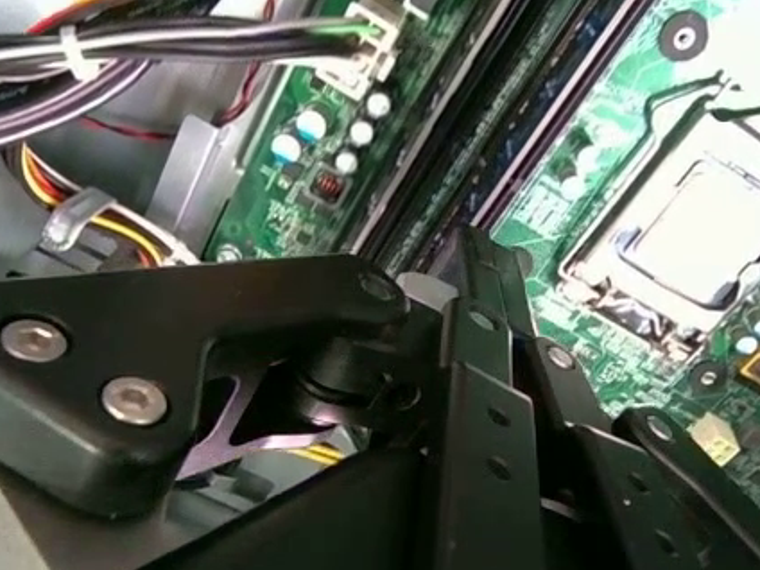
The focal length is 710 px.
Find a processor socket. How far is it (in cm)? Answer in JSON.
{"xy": [717, 201], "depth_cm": 19.0}
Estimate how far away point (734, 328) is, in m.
0.215
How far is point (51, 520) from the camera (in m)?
0.068
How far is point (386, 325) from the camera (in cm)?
10.9
